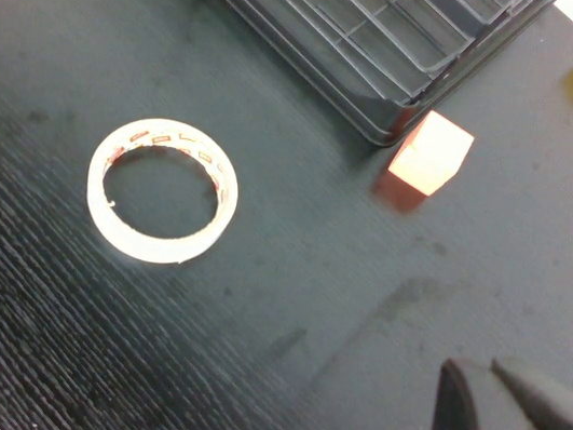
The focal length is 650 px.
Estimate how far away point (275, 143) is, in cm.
46.3
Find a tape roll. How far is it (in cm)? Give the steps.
Location: (157, 131)
Edges: (87, 191), (237, 191)
Size in pixels = 237 − 87 = 150 px
Real size ≈ 9.3 cm
Distance = focal length × real size / size in pixels = 650 × 9.3 / 150 = 40.3 cm
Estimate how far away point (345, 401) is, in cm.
40.0
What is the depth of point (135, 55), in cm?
45.9
